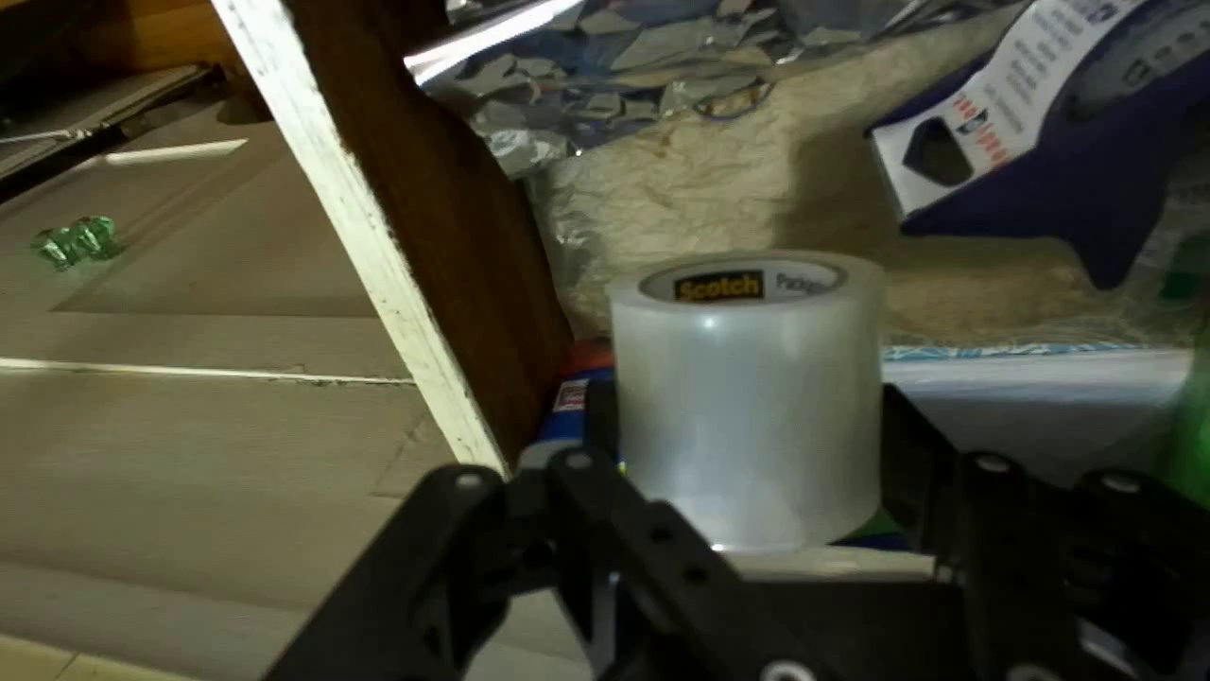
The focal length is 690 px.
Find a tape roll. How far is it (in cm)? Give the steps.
Pixel: (748, 402)
Edges: (620, 412), (881, 393)
Size in pixels = sqrt((881 - 620)**2 + (412 - 393)**2) = 262 px
True size ~ 5.4 cm
Depth = focal length * true size / size in pixels = 690 * 5.4 / 262 = 14.2 cm
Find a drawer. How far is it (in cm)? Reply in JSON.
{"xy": [360, 217], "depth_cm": 20.2}
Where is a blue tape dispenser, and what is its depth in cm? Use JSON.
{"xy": [1021, 204], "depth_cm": 16.7}
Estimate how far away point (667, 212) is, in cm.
25.9
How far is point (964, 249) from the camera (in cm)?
24.2
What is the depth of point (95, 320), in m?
0.451
